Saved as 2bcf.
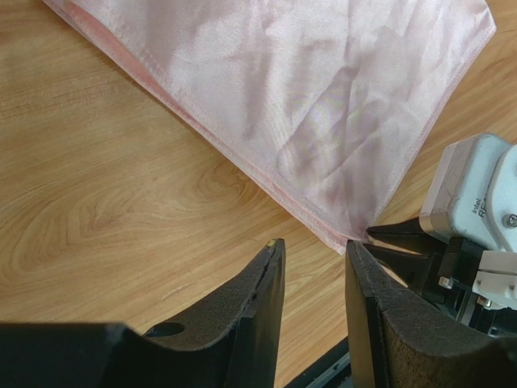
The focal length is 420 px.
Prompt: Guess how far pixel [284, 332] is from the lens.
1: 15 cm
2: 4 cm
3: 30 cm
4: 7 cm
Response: 3

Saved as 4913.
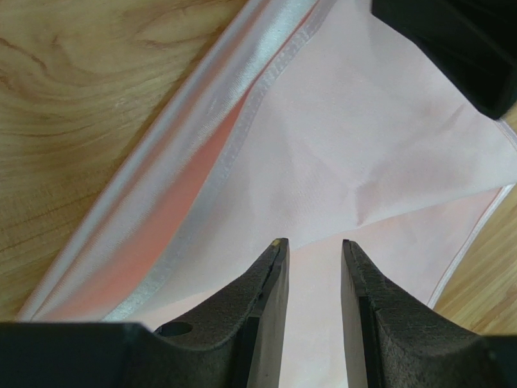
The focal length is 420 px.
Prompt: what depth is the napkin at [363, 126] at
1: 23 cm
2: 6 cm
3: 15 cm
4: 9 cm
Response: 1

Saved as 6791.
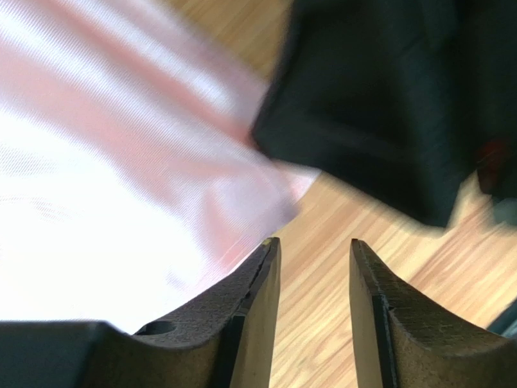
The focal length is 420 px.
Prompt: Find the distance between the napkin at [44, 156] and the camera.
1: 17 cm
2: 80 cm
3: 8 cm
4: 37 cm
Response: 1

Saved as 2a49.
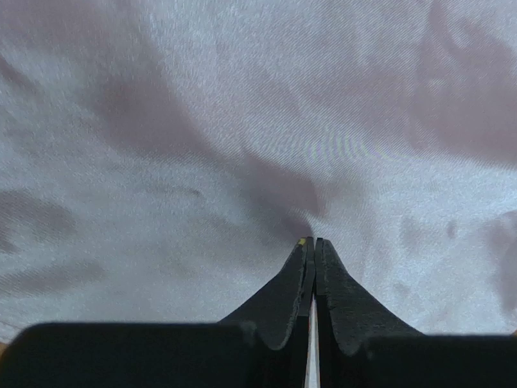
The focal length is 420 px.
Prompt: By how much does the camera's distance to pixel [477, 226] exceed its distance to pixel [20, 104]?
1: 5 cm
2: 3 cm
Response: 1

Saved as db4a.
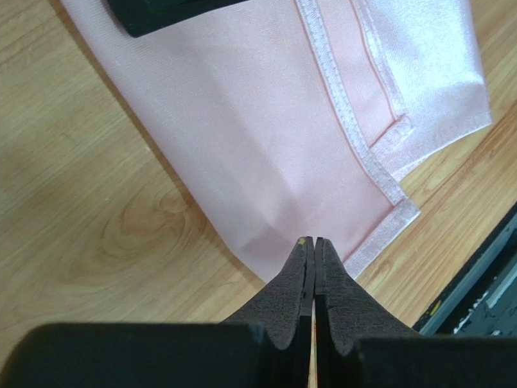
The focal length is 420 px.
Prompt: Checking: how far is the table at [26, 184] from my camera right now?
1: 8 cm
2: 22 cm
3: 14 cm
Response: 3

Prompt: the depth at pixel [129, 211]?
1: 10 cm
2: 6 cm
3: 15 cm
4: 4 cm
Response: 3

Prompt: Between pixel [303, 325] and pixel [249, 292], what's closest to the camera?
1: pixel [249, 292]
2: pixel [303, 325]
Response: 2

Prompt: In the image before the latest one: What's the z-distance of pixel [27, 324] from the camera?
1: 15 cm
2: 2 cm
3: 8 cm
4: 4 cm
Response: 1

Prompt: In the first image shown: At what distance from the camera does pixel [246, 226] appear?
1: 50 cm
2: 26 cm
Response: 2

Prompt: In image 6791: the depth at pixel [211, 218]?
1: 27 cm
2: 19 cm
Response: 2

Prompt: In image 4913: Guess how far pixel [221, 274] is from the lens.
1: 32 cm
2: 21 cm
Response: 2

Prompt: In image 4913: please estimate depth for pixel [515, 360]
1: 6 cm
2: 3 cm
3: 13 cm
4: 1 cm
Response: 2

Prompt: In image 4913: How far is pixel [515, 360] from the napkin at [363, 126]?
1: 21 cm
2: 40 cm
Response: 1

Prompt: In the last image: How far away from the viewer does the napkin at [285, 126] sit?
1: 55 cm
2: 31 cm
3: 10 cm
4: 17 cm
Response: 4

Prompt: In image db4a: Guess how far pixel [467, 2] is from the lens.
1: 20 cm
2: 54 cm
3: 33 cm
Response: 1

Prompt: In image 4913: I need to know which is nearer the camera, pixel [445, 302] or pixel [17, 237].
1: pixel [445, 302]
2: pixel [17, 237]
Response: 2

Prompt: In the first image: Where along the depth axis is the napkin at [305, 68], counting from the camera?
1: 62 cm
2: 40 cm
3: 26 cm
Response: 3

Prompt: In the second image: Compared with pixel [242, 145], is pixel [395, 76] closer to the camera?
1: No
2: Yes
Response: 1

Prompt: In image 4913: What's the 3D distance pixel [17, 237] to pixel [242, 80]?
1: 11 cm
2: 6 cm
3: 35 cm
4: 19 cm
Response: 1

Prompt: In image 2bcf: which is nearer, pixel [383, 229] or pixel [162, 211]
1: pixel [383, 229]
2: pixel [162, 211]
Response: 2

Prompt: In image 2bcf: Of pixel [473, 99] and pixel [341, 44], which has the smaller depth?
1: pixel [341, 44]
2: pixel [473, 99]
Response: 1

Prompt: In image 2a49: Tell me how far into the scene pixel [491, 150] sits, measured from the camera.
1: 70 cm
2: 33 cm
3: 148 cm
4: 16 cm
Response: 4

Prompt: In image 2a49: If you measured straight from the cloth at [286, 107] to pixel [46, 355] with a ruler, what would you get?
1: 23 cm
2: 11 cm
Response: 2

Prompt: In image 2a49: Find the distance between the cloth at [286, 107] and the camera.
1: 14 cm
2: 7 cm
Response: 1

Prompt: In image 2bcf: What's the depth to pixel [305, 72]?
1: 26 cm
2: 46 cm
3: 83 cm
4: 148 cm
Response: 1

